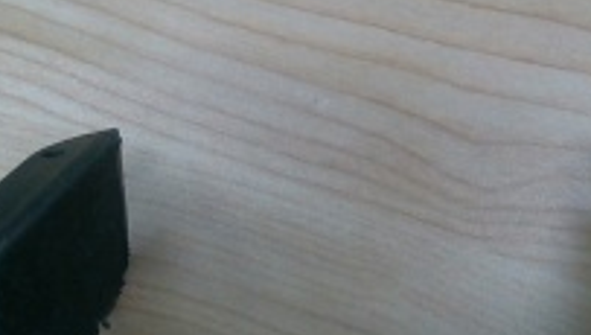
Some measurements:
- Distance of the point at (522,138) from the lens? Tell me briefly.
- The camera depth at the point at (522,138) is 111 mm.
- Give the depth of the point at (572,269) relative to the camera. Answer in a sentence.
- The photo places the point at (572,269) at a depth of 101 mm.
- Can you estimate how far the point at (443,30) is from the point at (572,269)? Answer in a sentence.
- The segment joining the point at (572,269) and the point at (443,30) has a length of 50 mm.
- How distant is the point at (24,106) from the point at (586,30)? Answer in a sentence.
- Between the point at (586,30) and the point at (24,106), the distance is 107 mm.
- depth of the point at (135,228)
Answer in a sentence.
- Judging by eye, the point at (135,228) is 107 mm from the camera.
- I want to know how far the point at (586,30) is from the camera. Answer in a sentence.
- In camera coordinates, the point at (586,30) has a depth of 120 mm.
- In this picture, how far from the camera is the point at (443,30)? Tell me briefly.
- The camera depth at the point at (443,30) is 121 mm.
- Camera-to-point at (286,237) range? Answer in a sentence.
- Seen from the camera, the point at (286,237) lies at a depth of 105 mm.
